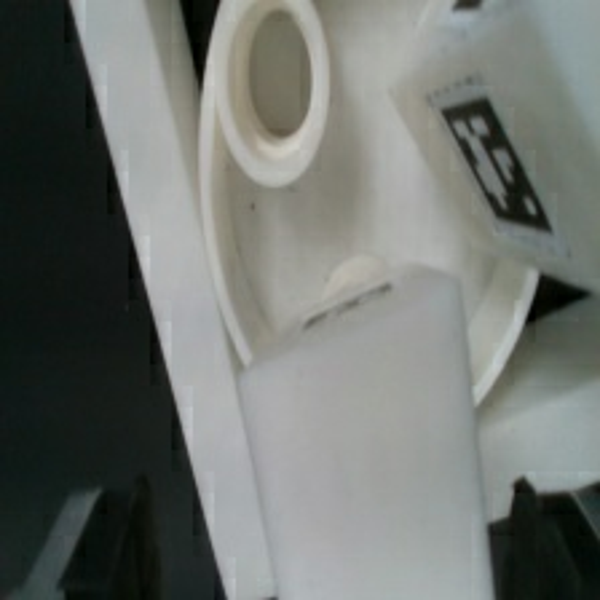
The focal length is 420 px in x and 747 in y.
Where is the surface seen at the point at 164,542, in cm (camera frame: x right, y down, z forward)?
(-6.1, 6.1, 18.5)

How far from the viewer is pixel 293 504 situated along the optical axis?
6.9 centimetres

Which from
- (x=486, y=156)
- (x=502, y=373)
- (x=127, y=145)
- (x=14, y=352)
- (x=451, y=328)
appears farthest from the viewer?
(x=14, y=352)

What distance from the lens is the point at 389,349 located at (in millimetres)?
64

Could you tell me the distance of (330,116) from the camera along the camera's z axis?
141 millimetres

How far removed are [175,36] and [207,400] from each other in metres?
0.066

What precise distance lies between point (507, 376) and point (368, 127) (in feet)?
0.216

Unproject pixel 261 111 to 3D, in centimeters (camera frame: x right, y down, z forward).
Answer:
(-1.4, -3.5, 14.1)

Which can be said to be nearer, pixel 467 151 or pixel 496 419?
pixel 467 151

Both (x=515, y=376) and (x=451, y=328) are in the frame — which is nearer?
(x=451, y=328)

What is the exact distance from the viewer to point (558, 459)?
135mm

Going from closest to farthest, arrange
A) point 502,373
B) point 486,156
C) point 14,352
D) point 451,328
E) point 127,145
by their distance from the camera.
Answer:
point 451,328, point 486,156, point 127,145, point 502,373, point 14,352

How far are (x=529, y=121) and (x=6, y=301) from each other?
0.183 m

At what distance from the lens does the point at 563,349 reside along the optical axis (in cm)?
14.0

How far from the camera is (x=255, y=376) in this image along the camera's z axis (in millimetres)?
66

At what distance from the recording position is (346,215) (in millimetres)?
147

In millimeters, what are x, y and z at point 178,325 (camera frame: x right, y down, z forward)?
(-40, 5, 133)

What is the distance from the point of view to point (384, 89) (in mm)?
139

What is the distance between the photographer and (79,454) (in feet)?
0.587

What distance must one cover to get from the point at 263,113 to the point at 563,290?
0.369ft

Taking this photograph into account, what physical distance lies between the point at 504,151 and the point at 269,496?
0.058 meters

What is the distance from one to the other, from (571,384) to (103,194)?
163mm
